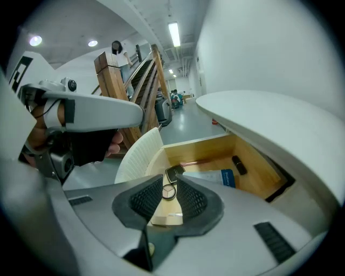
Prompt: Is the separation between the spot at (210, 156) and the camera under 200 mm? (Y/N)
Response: N

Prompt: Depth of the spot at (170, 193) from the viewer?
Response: 213 mm

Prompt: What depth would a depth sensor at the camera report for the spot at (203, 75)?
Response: 2089 mm

